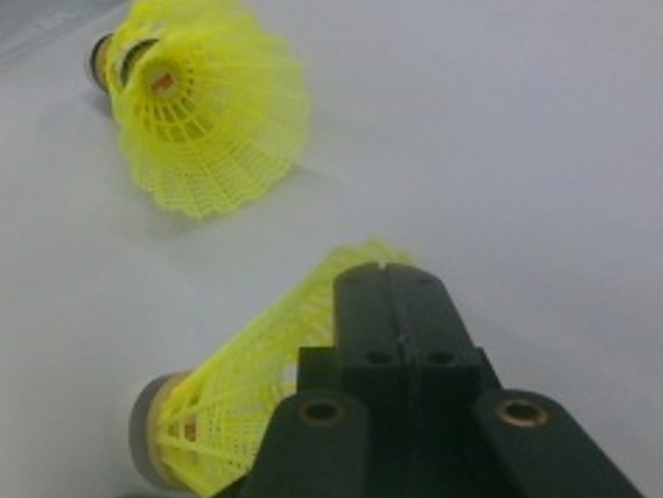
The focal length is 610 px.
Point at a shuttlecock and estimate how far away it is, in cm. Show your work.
Location: (200, 76)
Edge pixels: (121, 23), (279, 181)
Size in pixels = √((279 − 121)² + (181 − 23)²) = 223 px
True size ≈ 7.8 cm
Depth = focal length × true size ÷ size in pixels = 610 × 7.8 ÷ 223 = 21.3 cm
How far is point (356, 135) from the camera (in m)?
0.233
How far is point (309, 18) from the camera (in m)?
0.296
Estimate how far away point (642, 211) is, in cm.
19.8
